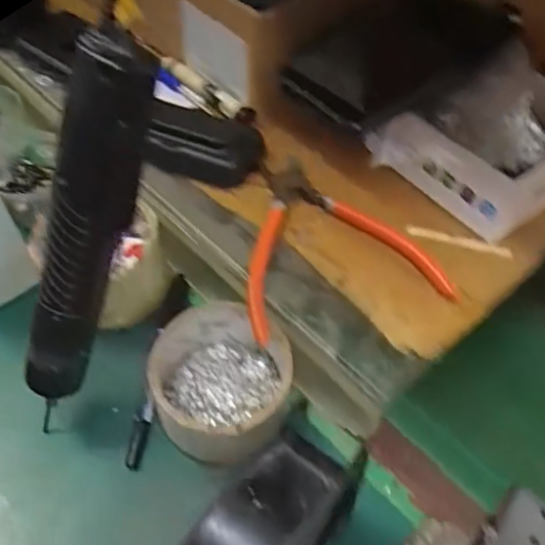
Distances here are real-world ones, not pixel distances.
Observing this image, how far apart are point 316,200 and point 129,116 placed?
18.4 centimetres

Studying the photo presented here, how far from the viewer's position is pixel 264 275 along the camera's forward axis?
409 mm

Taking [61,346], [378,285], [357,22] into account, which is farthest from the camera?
[357,22]

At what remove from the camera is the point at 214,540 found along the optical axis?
0.855 feet

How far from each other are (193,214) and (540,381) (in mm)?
259

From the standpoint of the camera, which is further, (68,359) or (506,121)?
(506,121)

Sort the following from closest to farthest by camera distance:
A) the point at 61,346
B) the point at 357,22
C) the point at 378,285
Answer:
the point at 61,346 → the point at 378,285 → the point at 357,22

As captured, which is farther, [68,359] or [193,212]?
[193,212]

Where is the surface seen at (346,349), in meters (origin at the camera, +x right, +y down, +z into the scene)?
(0.043, 0.044, 0.379)

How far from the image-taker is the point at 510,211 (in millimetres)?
414

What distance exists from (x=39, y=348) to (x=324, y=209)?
0.655 ft

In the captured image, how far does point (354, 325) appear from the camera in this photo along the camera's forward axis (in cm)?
38.5

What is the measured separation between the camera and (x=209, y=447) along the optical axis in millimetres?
393

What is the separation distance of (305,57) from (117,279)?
0.955 ft

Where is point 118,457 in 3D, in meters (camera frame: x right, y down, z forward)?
(-0.093, 0.112, 0.400)

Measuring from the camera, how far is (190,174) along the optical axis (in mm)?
457

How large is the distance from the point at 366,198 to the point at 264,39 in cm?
12.5

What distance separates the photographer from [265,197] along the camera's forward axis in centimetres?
44.6

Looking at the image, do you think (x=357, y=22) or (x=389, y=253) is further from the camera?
(x=357, y=22)

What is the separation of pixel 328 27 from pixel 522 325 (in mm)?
272

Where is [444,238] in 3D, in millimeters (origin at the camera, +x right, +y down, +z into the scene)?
(112, -22, 431)

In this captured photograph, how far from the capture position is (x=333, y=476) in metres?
0.29

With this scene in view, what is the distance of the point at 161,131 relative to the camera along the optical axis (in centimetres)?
44.6
